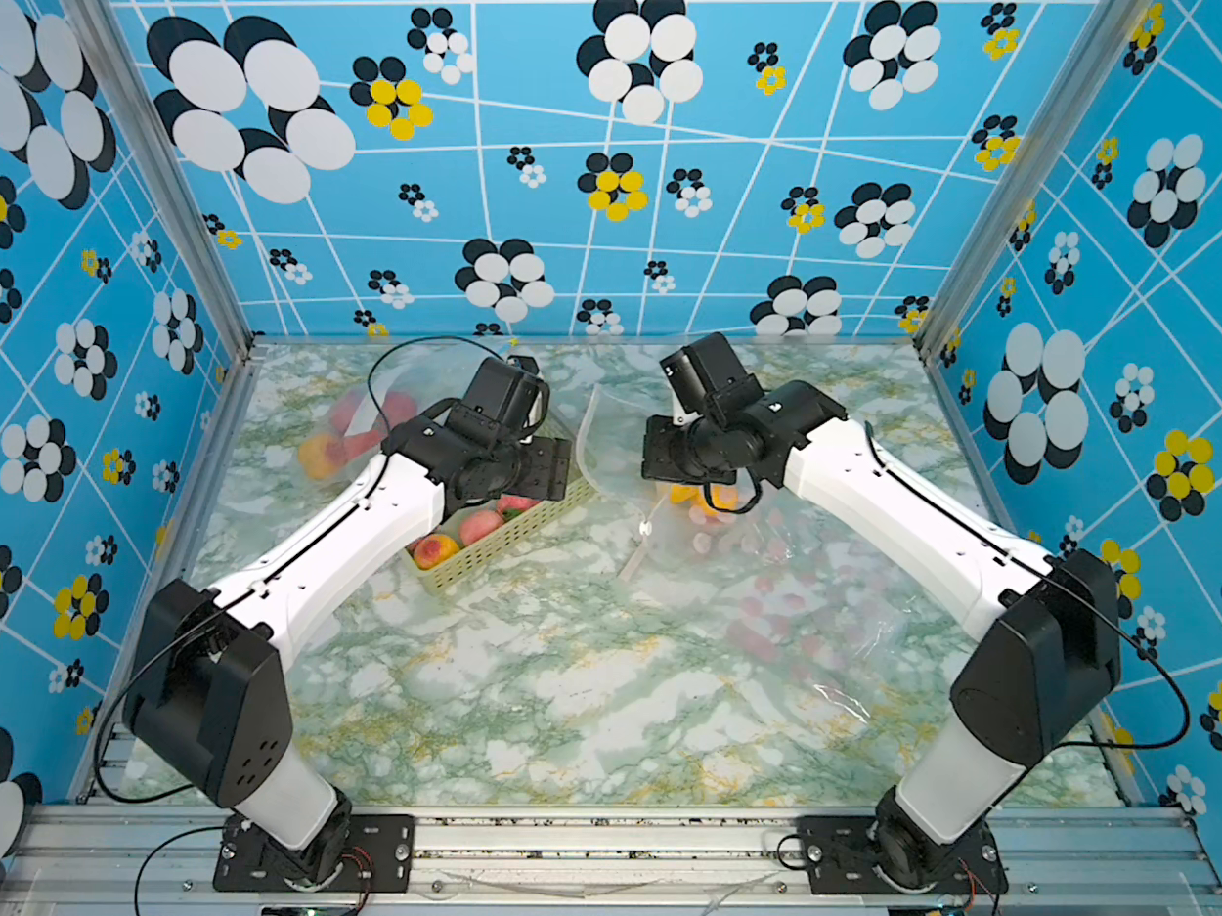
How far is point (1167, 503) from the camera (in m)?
0.80
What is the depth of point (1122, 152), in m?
0.87
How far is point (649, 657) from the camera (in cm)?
89.2
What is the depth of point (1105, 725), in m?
0.88
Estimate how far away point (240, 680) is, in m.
0.42
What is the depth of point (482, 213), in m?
1.09
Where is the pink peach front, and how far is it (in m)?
(476, 525), 0.941 m
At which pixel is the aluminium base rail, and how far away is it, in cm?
(135, 883), 68.7 cm
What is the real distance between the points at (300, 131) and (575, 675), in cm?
79.8
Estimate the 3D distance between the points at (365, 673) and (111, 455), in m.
0.43
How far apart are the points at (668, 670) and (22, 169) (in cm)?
91.8
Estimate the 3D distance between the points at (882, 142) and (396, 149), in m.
0.67
